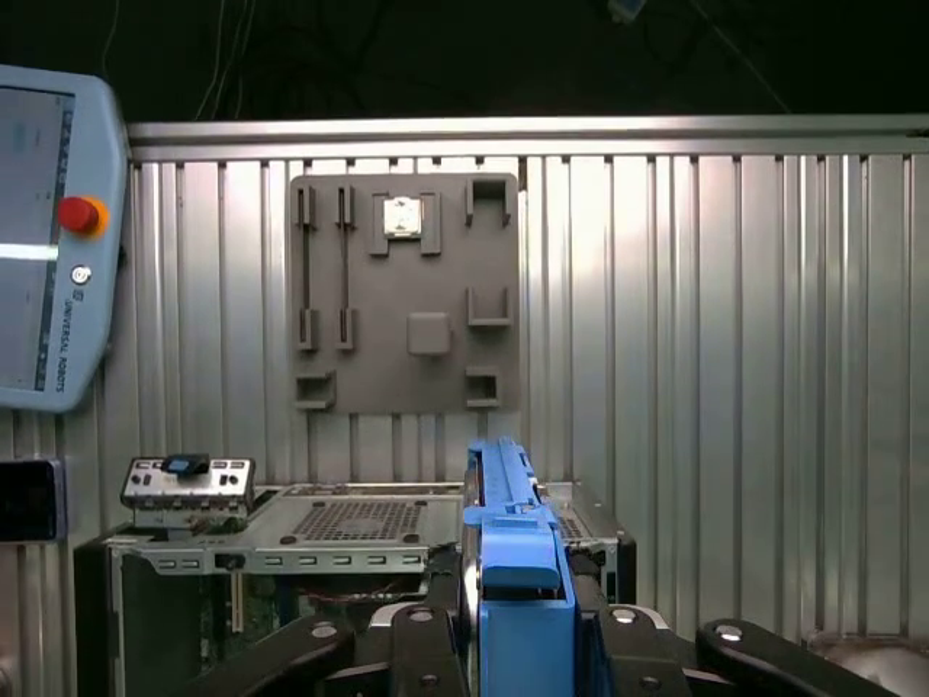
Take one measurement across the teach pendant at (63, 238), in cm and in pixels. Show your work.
Real size ≈ 29.3 cm
Endpoints: (63, 73), (63, 411)
Apparent size = 411 - 73 = 338 px
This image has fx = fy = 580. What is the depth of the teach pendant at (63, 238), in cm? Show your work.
Distance from the camera = focal length * real size / apparent size = 580 * 29.3 / 338 = 50.3 cm
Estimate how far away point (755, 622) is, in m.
0.54
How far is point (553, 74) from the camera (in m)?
1.34
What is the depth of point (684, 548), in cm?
53.4
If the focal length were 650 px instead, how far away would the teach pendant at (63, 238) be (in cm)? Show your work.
Distance from the camera = focal length * real size / apparent size = 650 * 29.3 / 338 = 56.3 cm
